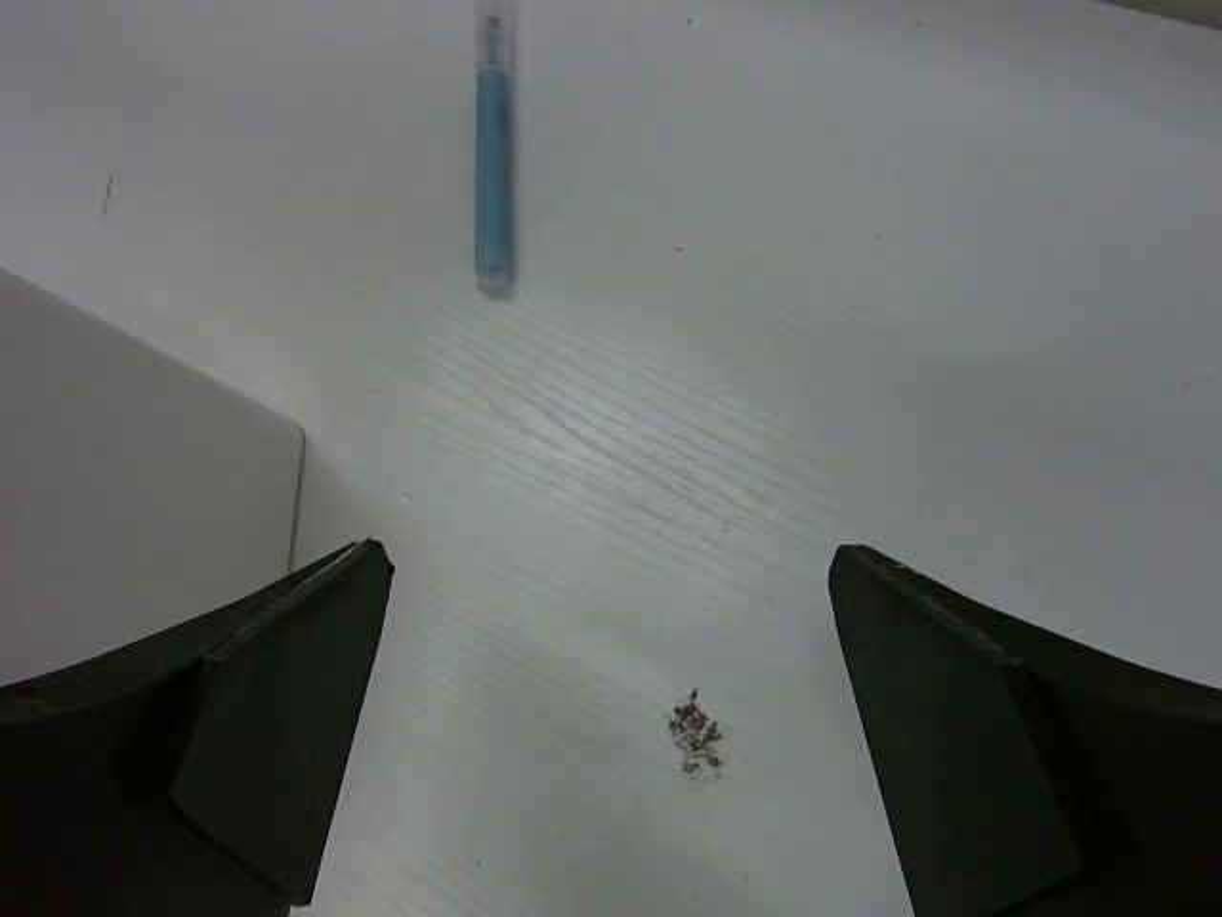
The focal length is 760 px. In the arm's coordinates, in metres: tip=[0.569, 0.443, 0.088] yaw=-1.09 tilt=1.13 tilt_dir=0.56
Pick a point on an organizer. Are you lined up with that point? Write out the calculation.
Organizer: at (134, 497)
Where the gripper would land, going straight down: (648, 591)
Gap right in the image ≈ -0.113 m
Gap up in the image ≈ 0.017 m
Image right, in the arm's axes = (cos(yaw), sin(yaw)) = (cos(-1.09), sin(-1.09)) = (0.462, -0.887)
Image up, in the arm's axes = (-sin(yaw), cos(yaw)) = (0.887, 0.462)
Move = gap right × image right + gap up × image up = -0.113 × (0.462, -0.887) + 0.017 × (0.887, 0.462) = (-0.037, 0.108) m
New position = tip + move = (0.569, 0.443) + (-0.037, 0.108) = (0.532, 0.551) m
Length of the move = √((-0.037)² + 0.108²) = 0.114 m
Lined up (within 0.02 m)? 0.114 ≥ 0.02, so no
